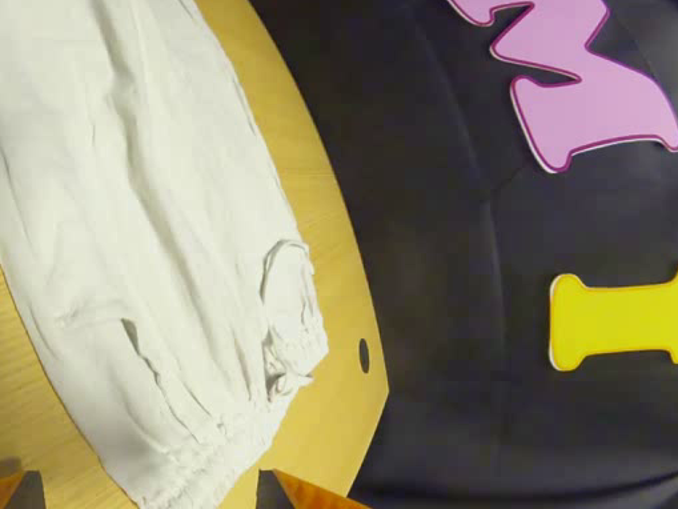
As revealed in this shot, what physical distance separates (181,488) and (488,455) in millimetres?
726

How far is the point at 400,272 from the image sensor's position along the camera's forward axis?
0.732 meters

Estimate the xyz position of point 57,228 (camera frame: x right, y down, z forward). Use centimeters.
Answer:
(-12.0, -1.6, 15.6)

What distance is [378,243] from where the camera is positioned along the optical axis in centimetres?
73.3

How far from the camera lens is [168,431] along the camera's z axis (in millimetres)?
187

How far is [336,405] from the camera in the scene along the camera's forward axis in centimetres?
46.0

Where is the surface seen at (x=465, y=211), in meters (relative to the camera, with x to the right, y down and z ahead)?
(0.206, -0.077, 0.656)

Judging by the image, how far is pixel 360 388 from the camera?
1.880 ft

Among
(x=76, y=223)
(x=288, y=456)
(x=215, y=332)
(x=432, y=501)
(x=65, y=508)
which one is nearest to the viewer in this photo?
(x=65, y=508)

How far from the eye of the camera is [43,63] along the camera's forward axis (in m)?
0.166

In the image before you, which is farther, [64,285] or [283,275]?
[283,275]

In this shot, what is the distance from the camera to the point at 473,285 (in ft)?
2.253

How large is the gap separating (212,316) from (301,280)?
16.7cm

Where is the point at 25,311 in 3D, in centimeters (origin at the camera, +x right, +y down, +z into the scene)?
(-12.1, 2.4, 13.3)

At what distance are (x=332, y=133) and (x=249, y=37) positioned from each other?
0.727 ft

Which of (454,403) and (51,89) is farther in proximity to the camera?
(454,403)

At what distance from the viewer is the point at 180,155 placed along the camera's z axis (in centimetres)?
27.1

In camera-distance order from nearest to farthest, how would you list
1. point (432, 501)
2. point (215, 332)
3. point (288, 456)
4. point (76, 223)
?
1. point (76, 223)
2. point (215, 332)
3. point (288, 456)
4. point (432, 501)

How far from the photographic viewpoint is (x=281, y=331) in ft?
1.110

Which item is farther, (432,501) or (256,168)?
(432,501)

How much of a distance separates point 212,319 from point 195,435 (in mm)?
80

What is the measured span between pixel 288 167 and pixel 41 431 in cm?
43.1

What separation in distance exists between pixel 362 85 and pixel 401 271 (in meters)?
0.343
